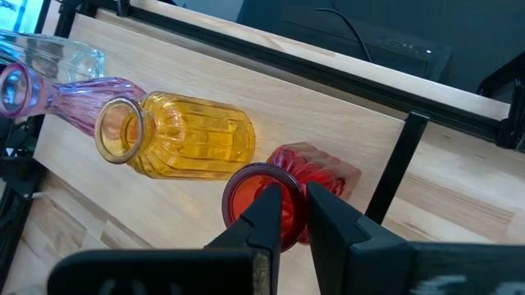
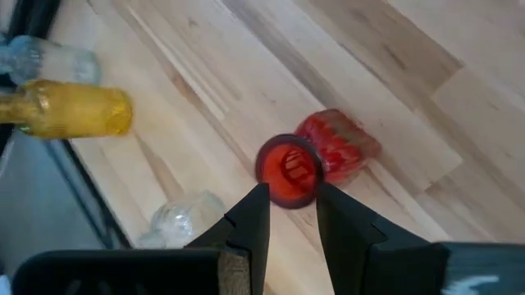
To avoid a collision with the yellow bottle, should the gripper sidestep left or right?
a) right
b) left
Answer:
a)
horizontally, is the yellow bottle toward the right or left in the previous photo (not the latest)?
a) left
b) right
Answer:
a)
